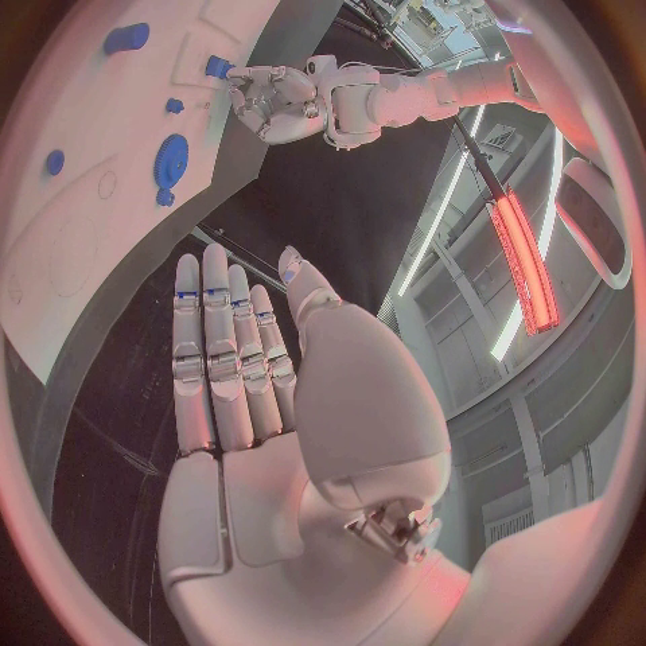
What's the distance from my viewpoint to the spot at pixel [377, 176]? about 1.05 meters
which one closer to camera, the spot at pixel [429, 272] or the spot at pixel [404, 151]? the spot at pixel [404, 151]
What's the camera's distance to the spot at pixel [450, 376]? about 2.17 meters
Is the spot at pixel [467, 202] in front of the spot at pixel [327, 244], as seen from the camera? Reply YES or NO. NO
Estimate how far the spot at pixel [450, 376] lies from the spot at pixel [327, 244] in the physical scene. about 2.34 meters
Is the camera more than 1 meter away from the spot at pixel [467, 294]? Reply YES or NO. YES
